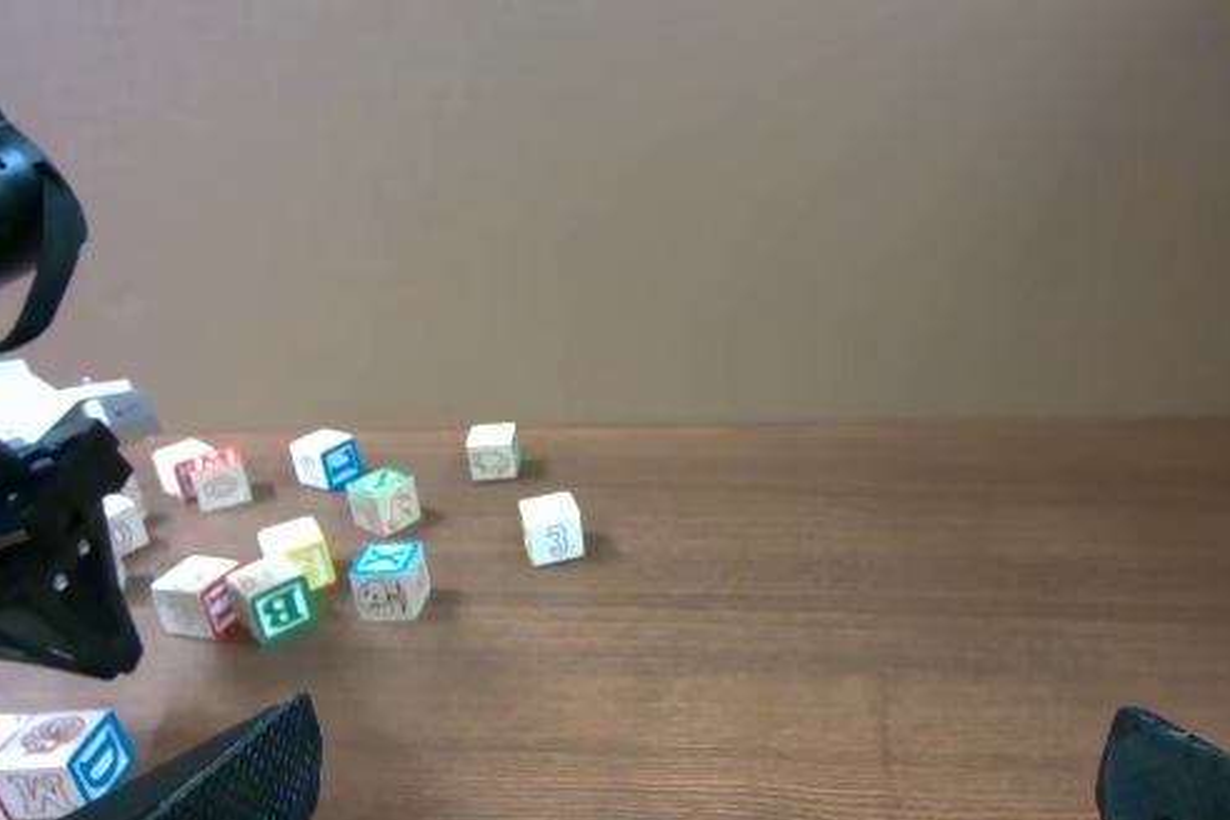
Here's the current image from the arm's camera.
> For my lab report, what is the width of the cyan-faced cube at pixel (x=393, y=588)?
1.5 in
